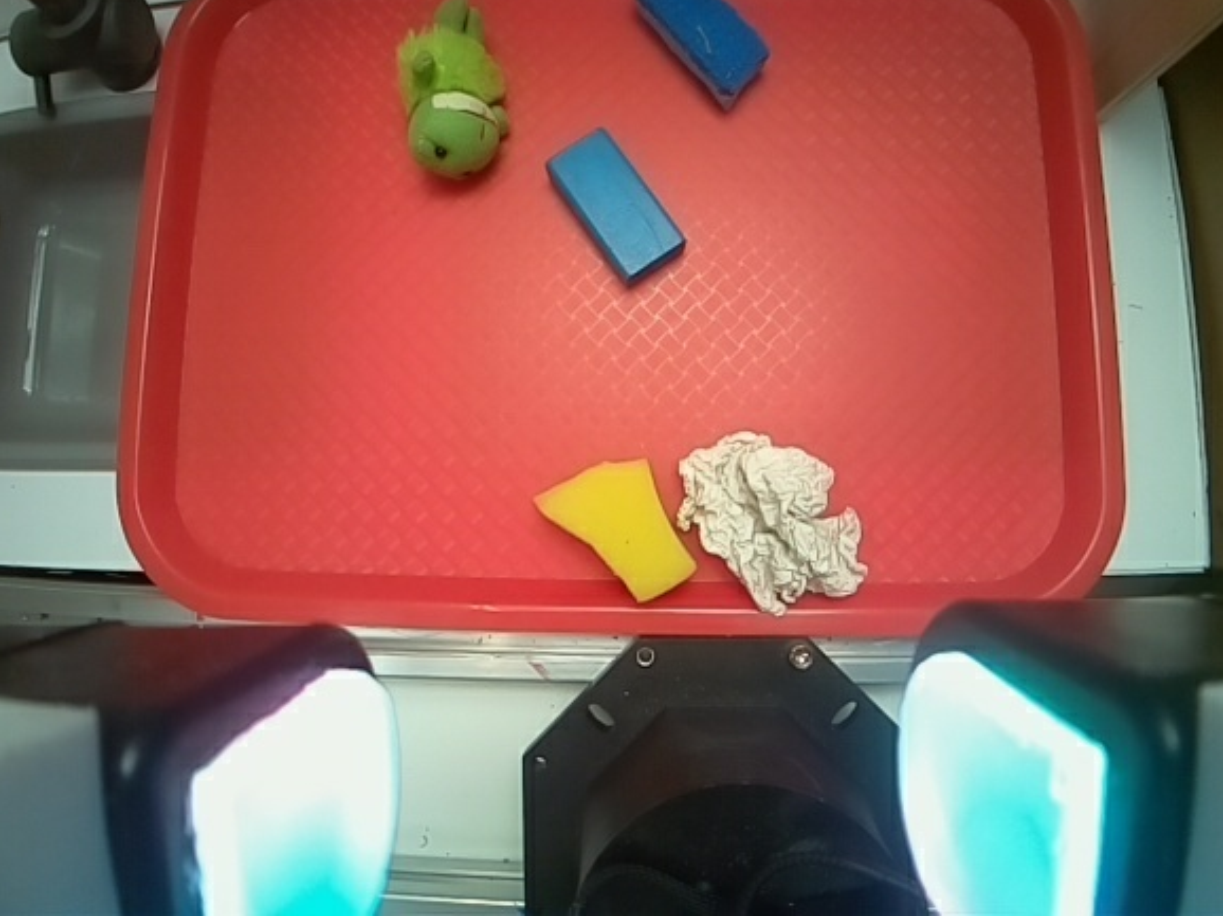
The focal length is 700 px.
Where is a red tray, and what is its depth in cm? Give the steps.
Position in the image: (610, 597)
Edge pixels: (134, 283), (1111, 283)
Size in pixels = 1111 − 134 = 977 px
Actual size ≈ 41.3 cm
Depth = focal length × actual size / size in pixels = 700 × 41.3 / 977 = 29.6 cm
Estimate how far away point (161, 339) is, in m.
0.292
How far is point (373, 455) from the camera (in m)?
0.293
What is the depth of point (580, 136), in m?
0.304
